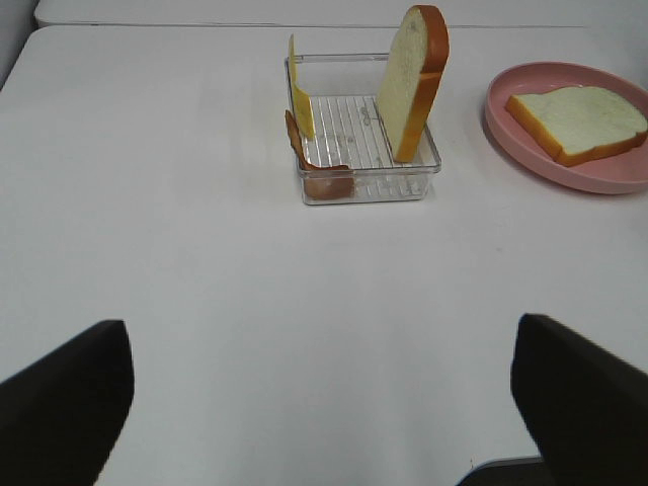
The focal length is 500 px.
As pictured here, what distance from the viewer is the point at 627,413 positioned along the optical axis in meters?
0.081

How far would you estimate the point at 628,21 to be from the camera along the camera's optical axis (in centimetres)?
76.1

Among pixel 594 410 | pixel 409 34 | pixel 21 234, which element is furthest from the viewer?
pixel 409 34

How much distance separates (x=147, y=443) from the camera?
0.334 meters

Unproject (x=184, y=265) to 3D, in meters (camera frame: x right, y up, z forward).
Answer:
(-0.117, -0.038, 0.428)

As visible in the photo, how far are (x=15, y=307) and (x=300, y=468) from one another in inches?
9.91

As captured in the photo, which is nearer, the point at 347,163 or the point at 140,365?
the point at 140,365

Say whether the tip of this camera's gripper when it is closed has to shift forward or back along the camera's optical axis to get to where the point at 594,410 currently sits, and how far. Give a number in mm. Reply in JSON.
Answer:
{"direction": "back", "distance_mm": 30}

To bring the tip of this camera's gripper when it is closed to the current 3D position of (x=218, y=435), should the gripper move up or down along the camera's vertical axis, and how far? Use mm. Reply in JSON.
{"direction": "down", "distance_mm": 113}

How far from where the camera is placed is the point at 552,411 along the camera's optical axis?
0.104 m

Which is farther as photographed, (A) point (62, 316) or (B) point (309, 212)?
(B) point (309, 212)

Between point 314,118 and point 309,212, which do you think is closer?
point 309,212

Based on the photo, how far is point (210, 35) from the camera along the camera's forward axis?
66.6 centimetres

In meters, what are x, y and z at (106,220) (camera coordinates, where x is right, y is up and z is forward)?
(-0.195, 0.001, 0.455)

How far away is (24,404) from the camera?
80 mm

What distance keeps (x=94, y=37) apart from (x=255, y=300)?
1.470 feet

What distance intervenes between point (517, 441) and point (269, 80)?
0.461m

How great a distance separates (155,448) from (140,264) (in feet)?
0.502

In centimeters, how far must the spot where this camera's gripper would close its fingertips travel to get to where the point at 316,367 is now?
26.6

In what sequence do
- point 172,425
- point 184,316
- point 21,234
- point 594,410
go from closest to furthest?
point 594,410 < point 172,425 < point 184,316 < point 21,234

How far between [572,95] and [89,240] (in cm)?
53.2

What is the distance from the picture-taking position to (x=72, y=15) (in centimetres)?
67.6

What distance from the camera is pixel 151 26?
0.672 m

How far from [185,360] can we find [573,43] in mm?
669

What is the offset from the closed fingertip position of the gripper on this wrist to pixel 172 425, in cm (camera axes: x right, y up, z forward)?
(-10.2, -10.8, 22.2)

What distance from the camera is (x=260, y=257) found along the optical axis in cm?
43.8

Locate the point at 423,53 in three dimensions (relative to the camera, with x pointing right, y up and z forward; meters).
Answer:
(0.091, 0.151, 0.450)
